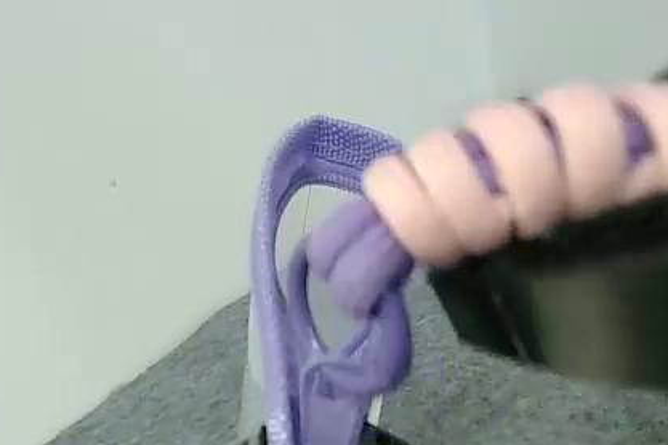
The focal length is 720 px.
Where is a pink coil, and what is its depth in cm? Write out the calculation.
Pixel: (527, 165)
Edges: (556, 89), (598, 213)
Apparent span = sqrt((598 - 556)^2 + (213 - 89)^2) = 131 px
Real span: about 1.6 cm
Depth = focal length * real span / apparent span = 720 * 1.6 / 131 = 8.8 cm
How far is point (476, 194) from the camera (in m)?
0.089
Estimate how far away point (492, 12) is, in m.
0.729
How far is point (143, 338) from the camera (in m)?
0.544
